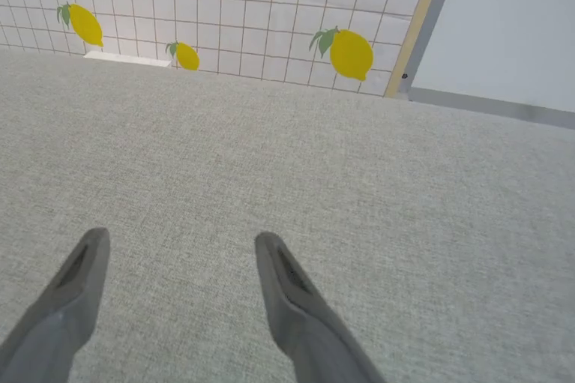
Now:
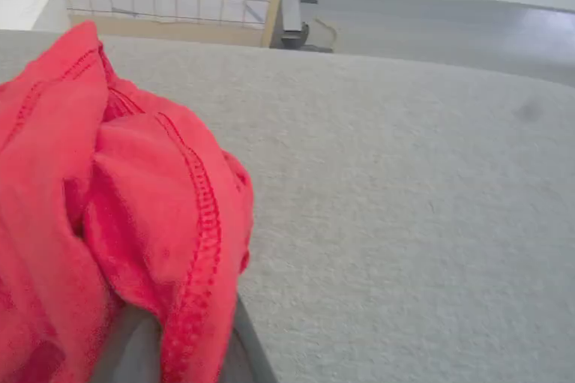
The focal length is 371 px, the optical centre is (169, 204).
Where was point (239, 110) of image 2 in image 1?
[436, 152]
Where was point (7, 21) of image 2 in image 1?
hidden
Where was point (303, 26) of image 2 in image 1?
hidden
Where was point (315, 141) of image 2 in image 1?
[559, 200]
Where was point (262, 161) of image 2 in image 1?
[491, 213]
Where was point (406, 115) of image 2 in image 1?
out of view
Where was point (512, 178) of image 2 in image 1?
out of view
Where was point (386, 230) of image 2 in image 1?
out of view
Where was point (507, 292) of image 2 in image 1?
out of view
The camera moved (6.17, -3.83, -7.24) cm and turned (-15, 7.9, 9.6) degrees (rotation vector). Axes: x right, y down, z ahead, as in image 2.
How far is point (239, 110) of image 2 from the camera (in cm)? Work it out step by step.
In image 1: (436, 152)
Lens distortion: small
Without the rotation = (436, 152) rotated by (15, -7.9, -9.6) degrees = (364, 15)
Disparity in x = 364 - 239 = 125 px
Pixels from centre = 364 - 169 = 195 px
Depth = (focal length * move right - pixels from centre * move ahead) / disparity = (371 * 6.17 - 195 * (-7.24)) / 125 = (2289.07 - (-1411.8)) / 125 = 3700.87 / 125 = 29.6 cm
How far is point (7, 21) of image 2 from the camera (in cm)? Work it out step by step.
In image 1: hidden, so can't triangulate
Depth by eye: about 73.4 cm
